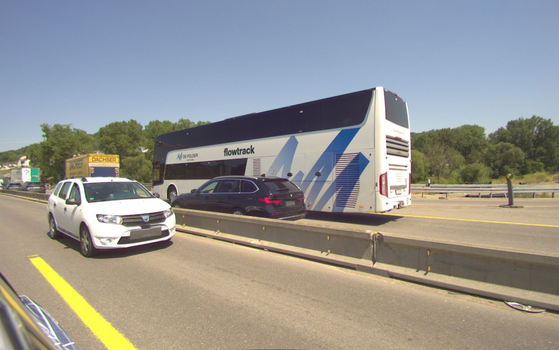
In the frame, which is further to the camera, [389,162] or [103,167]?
[103,167]

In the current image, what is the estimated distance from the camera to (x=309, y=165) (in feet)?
31.7

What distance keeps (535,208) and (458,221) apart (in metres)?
6.70

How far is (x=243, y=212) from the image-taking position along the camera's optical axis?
24.1 feet

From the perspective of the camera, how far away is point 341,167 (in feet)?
29.2

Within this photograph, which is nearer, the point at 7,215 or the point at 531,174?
the point at 7,215

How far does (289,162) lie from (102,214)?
19.2 ft

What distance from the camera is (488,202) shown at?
16.2 metres

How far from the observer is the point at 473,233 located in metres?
6.91

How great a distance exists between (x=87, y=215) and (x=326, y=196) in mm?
6482

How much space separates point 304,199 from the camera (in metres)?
7.39

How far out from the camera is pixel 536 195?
66.5 feet

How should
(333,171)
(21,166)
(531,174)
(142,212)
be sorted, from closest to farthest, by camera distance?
(142,212) < (333,171) < (531,174) < (21,166)

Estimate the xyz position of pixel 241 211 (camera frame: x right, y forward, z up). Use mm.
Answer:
(-848, 7254, -896)

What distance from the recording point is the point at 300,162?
9921 mm

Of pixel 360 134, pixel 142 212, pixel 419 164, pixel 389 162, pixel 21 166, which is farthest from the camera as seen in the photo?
pixel 21 166

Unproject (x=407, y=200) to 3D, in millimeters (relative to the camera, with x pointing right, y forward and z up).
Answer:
(4002, 8768, -782)

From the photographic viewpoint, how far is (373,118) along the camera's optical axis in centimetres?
815

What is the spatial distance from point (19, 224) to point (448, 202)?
1910 centimetres

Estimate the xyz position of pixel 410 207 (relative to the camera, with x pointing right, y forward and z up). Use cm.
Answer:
(409, 879, -99)

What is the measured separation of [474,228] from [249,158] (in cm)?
767

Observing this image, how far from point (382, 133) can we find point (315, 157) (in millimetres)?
2255
